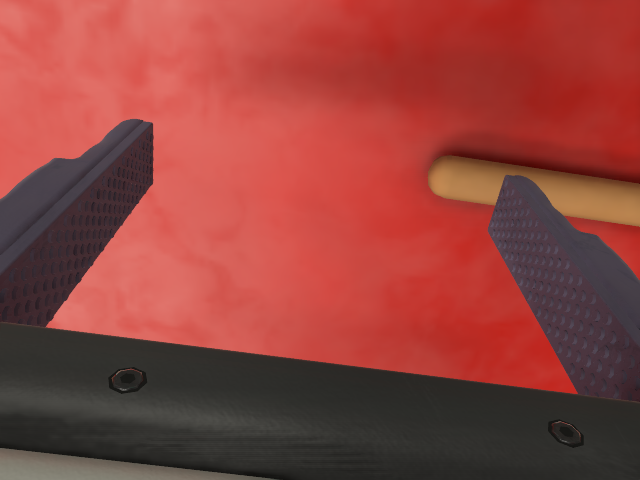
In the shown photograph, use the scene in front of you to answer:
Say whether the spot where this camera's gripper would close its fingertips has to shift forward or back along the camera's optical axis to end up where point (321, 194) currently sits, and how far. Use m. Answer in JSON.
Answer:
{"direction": "forward", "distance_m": 0.098}

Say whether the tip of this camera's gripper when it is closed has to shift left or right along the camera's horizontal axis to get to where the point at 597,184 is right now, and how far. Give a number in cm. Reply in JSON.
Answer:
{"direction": "right", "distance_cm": 13.8}

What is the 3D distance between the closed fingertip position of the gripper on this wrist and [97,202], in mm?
85

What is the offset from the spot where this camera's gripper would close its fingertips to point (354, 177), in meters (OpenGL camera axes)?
(0.016, 0.011, -0.093)

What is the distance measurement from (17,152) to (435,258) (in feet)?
0.780

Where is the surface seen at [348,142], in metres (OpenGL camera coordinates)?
(0.015, 0.051, -0.291)

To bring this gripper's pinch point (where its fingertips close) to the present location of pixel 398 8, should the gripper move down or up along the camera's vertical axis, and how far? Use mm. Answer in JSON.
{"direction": "up", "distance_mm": 86}

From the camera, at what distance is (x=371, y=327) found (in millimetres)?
347

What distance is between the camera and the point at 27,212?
126 mm

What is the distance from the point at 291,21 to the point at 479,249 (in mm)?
162

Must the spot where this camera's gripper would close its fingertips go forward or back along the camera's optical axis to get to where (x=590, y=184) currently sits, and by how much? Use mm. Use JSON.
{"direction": "forward", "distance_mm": 74}

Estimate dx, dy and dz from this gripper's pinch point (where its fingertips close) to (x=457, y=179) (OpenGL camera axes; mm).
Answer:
(66, 7, -70)

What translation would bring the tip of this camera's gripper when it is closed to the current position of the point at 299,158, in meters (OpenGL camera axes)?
(-0.014, 0.021, -0.088)

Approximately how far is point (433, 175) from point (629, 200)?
101mm

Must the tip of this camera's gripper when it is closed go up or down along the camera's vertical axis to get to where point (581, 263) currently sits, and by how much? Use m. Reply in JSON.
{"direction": "down", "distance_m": 0.029}

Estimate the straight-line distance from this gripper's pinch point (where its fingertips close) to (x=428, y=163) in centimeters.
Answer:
10.6

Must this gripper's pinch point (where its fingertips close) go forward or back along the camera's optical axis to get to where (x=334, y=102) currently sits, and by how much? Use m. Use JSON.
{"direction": "forward", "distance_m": 0.074}

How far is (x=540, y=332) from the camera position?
13.65 inches

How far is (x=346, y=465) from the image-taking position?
0.212 feet

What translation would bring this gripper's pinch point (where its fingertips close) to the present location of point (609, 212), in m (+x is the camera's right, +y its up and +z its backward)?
(0.146, -0.009, -0.077)
